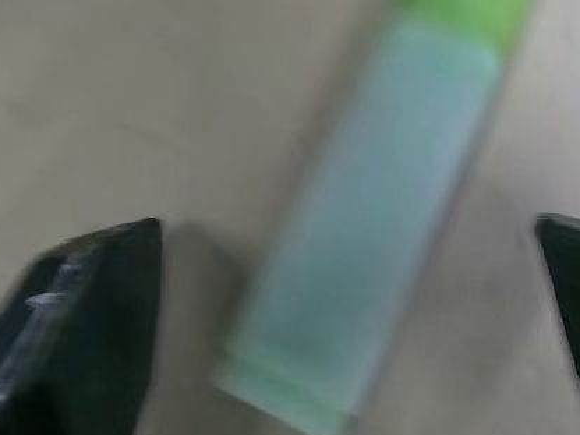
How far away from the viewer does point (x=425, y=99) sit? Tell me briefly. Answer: The photo places point (x=425, y=99) at a depth of 108 mm.
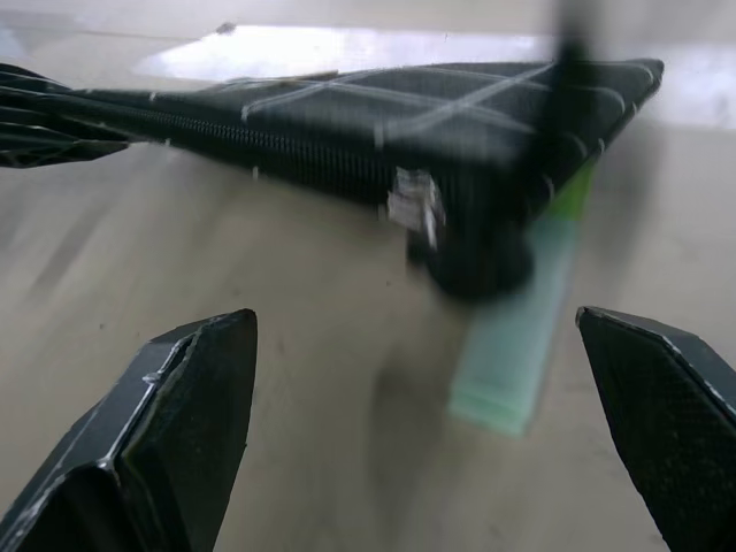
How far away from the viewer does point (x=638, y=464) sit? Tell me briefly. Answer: The photo places point (x=638, y=464) at a depth of 78 mm.
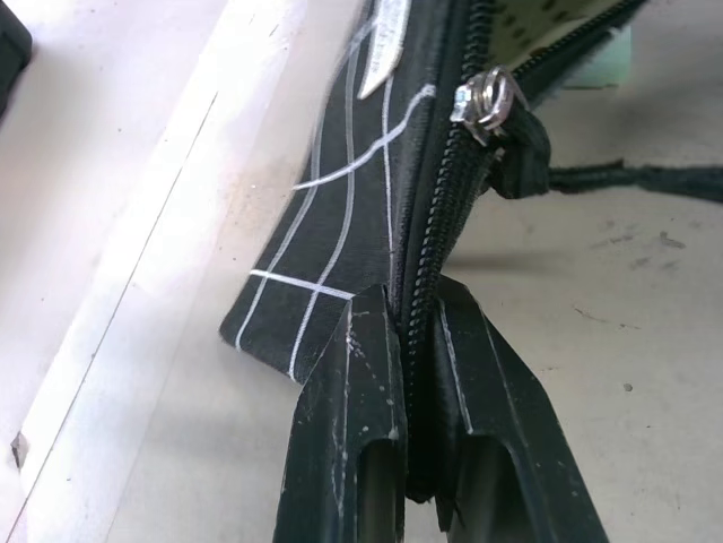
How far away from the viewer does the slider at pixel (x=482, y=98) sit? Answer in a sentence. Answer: The photo places the slider at pixel (x=482, y=98) at a depth of 67 mm.
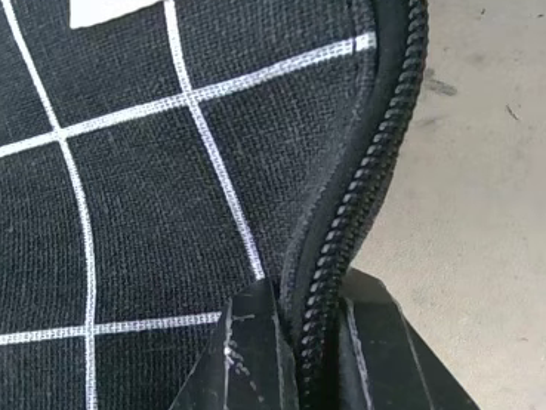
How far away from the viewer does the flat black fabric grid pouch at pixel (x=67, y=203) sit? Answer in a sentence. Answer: The photo places the flat black fabric grid pouch at pixel (x=67, y=203) at a depth of 117 mm.
